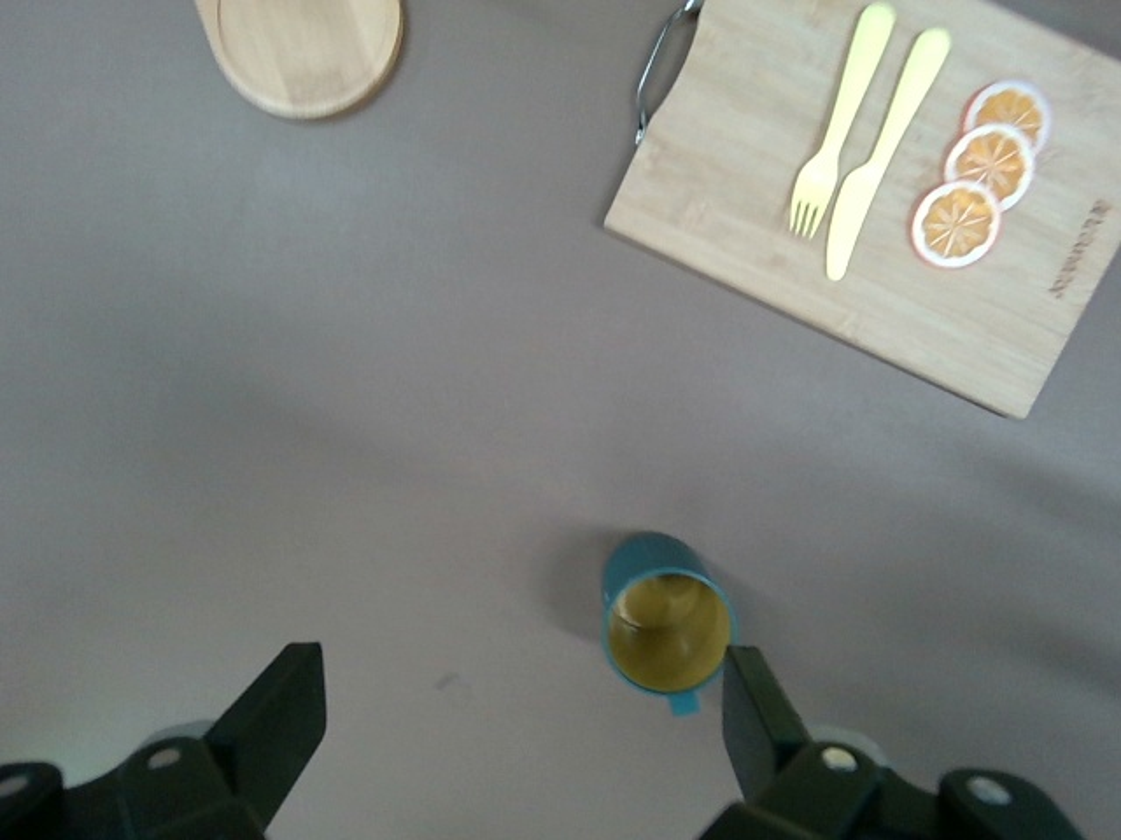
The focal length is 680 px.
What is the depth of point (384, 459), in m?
0.51
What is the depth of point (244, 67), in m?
0.47
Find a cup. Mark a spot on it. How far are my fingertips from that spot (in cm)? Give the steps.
Where the fingertips would meet: at (523, 683), depth ≈ 16.4 cm
Cup: at (668, 613), depth ≈ 48.7 cm
Ahead = object depth − fingertip depth = 48.7 − 16.4 = 32.3 cm
Right of the fingertips ≈ 8.4 cm
Down from the fingertips ≈ 7.1 cm
Straight-line distance = √(ahead² + right² + down²) = √(32.3² + 8.4² + 7.1²) = 34.1 cm
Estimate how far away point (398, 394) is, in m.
0.50
